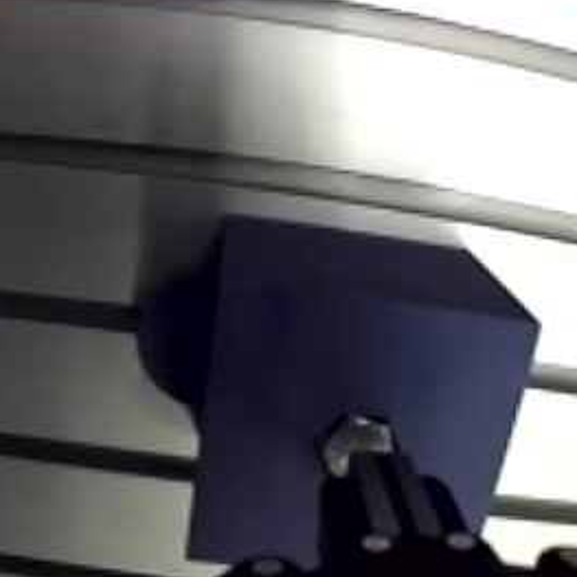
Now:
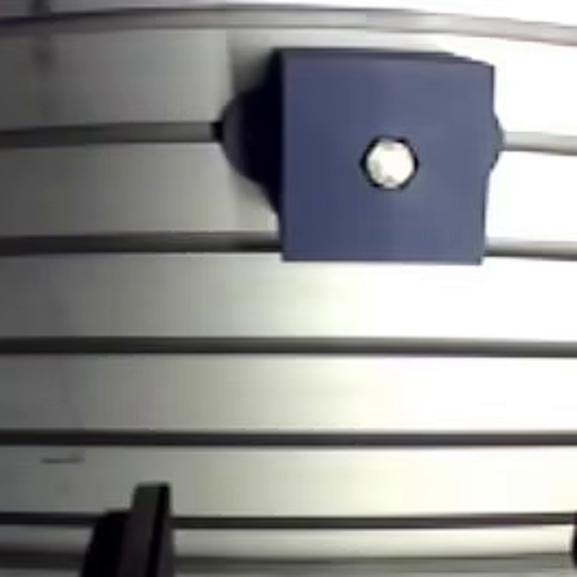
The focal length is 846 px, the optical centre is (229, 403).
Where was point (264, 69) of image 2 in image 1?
[201, 248]
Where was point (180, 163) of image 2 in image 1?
[78, 353]
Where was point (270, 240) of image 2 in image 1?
[185, 464]
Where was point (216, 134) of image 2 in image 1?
[129, 323]
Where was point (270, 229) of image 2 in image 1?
[187, 453]
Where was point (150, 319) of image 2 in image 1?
[19, 535]
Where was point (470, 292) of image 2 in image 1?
hidden
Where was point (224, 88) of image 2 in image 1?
[144, 260]
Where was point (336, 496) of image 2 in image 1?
out of view
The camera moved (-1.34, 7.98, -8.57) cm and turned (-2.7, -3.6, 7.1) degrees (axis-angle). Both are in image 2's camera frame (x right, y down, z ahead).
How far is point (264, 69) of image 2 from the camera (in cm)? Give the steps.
Same point in image 1: (201, 248)
Lens distortion: too large to triangulate
Estimated depth ≈ 33.1 cm
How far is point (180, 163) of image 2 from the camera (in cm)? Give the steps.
Same point in image 1: (78, 353)
Lens distortion: too large to triangulate
Estimated depth ≈ 35.2 cm
